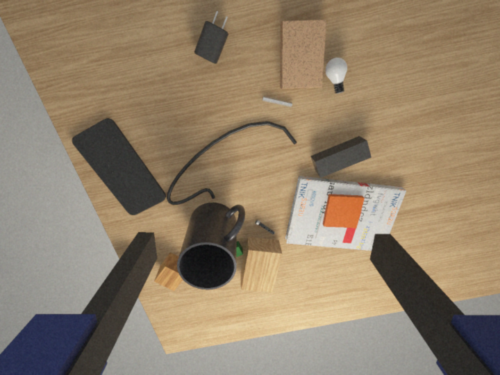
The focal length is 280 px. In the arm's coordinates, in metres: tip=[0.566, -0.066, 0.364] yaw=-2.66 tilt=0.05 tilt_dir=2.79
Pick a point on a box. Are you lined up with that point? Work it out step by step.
Box: pixel (302, 53)
Going straight down, the gripper lands at: (245, 125)
Gap right in the picture ≈ 0.072 m
Gap up in the picture ≈ 0.094 m
Picture right, in the arm's axes = (cos(yaw), sin(yaw)) = (cos(-2.66), sin(-2.66)) = (-0.886, -0.463)
Picture up, in the arm's axes = (-sin(yaw), cos(yaw)) = (0.463, -0.886)
Move = gap right × picture right + gap up × picture up = 0.072 × (-0.886, -0.463) + 0.094 × (0.463, -0.886) = (-0.020, -0.117) m
Goal = tip + move = (0.566, -0.066) + (-0.020, -0.117) = (0.546, -0.183) m
Distance to move = √((-0.020)² + (-0.117)²) = 0.119 m
Lined up (within 0.02 m)? 0.119 ≥ 0.02, so no
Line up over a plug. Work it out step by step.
Plug: pixel (211, 41)
Going straight down, the gripper lands at: (245, 125)
Gap right in the picture ≈ -0.044 m
Gap up in the picture ≈ 0.106 m
Picture right, in the arm's axes = (cos(yaw), sin(yaw)) = (cos(-2.66), sin(-2.66)) = (-0.886, -0.463)
Picture up, in the arm's axes = (-sin(yaw), cos(yaw)) = (0.463, -0.886)
Move = gap right × picture right + gap up × picture up = -0.044 × (-0.886, -0.463) + 0.106 × (0.463, -0.886) = (0.088, -0.074) m
Goal = tip + move = (0.566, -0.066) + (0.088, -0.074) = (0.654, -0.140) m
Distance to move = √(0.088² + (-0.074)²) = 0.115 m
Lined up already (within 0.02 m)? 0.115 ≥ 0.02, so no
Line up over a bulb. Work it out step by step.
Bulb: pixel (337, 73)
Going straight down, the gripper lands at: (245, 125)
Gap right in the picture ≈ 0.118 m
Gap up in the picture ≈ 0.071 m
Picture right, in the arm's axes = (cos(yaw), sin(yaw)) = (cos(-2.66), sin(-2.66)) = (-0.886, -0.463)
Picture up, in the arm's axes = (-sin(yaw), cos(yaw)) = (0.463, -0.886)
Move = gap right × picture right + gap up × picture up = 0.118 × (-0.886, -0.463) + 0.071 × (0.463, -0.886) = (-0.072, -0.118) m
Goal = tip + move = (0.566, -0.066) + (-0.072, -0.118) = (0.494, -0.184) m
Distance to move = √((-0.072)² + (-0.118)²) = 0.138 m
Lined up already (within 0.02 m)? 0.138 ≥ 0.02, so no
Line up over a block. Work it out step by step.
Block: pixel (341, 156)
Going straight down, the gripper lands at: (245, 125)
Gap right in the picture ≈ 0.140 m
Gap up in the picture ≈ -0.041 m
Picture right, in the arm's axes = (cos(yaw), sin(yaw)) = (cos(-2.66), sin(-2.66)) = (-0.886, -0.463)
Picture up, in the arm's axes = (-sin(yaw), cos(yaw)) = (0.463, -0.886)
Move = gap right × picture right + gap up × picture up = 0.140 × (-0.886, -0.463) + (-0.041) × (0.463, -0.886) = (-0.143, -0.028) m
Goal = tip + move = (0.566, -0.066) + (-0.143, -0.028) = (0.423, -0.094) m
Distance to move = √((-0.143)² + (-0.028)²) = 0.146 m
Lined up already (within 0.02 m)? 0.146 ≥ 0.02, so no
